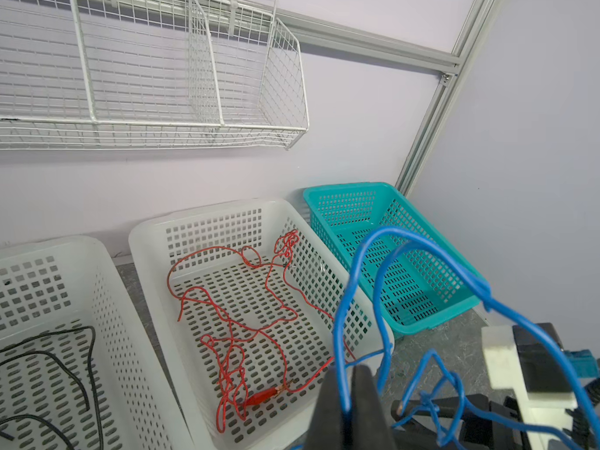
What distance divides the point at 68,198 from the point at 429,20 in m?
0.678

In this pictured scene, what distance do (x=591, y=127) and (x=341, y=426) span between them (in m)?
0.644

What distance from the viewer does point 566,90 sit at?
0.459 meters

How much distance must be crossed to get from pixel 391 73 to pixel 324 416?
2.102 ft

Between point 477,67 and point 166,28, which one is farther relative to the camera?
point 477,67

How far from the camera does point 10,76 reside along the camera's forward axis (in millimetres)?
379

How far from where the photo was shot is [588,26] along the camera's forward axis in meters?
0.421

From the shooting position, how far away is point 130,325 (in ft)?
1.196

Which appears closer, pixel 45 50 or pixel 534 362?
pixel 534 362

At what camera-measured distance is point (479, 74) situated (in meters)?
0.594

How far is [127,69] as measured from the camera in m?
0.416

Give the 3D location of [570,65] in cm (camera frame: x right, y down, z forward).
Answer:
(47.7, -26.3, 44.9)

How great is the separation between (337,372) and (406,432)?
7.23 inches

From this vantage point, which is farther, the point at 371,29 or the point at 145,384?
the point at 371,29

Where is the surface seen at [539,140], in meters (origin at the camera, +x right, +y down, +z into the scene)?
(0.466, -0.154, 0.509)

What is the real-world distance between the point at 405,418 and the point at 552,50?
0.624 m

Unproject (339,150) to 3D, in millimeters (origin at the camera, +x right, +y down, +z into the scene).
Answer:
(94, -157, 655)

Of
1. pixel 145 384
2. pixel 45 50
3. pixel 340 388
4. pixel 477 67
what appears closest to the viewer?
pixel 340 388

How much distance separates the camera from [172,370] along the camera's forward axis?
1.096 feet

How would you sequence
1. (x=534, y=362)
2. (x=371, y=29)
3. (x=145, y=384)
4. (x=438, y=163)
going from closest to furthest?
(x=534, y=362) → (x=145, y=384) → (x=371, y=29) → (x=438, y=163)

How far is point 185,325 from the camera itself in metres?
0.480

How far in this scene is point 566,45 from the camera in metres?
0.450

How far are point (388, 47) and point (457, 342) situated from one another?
0.534 metres
